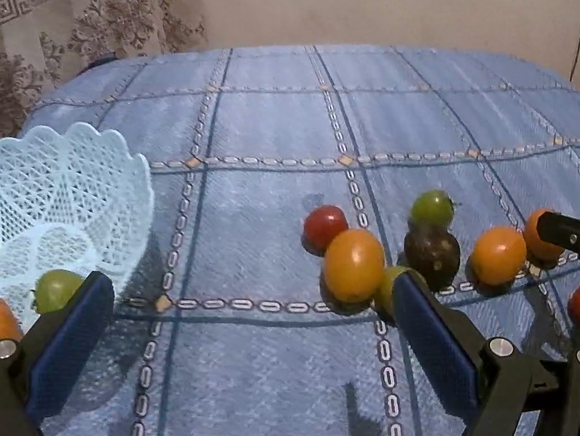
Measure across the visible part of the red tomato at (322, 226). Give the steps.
Real size ~ 2.9 cm
Opposite edges: (306, 241), (341, 210)
Size in the image = sqrt((341 - 306)**2 + (241 - 210)**2) = 47 px
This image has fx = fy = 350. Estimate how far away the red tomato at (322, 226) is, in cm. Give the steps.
Distance from the camera = focal length * real size / size in the image = 350 * 2.9 / 47 = 21.6 cm
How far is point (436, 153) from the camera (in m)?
0.280
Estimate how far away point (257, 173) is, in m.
0.275
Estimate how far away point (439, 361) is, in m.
0.072
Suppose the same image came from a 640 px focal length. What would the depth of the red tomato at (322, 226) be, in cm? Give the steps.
Distance from the camera = focal length * real size / size in the image = 640 * 2.9 / 47 = 39.5 cm
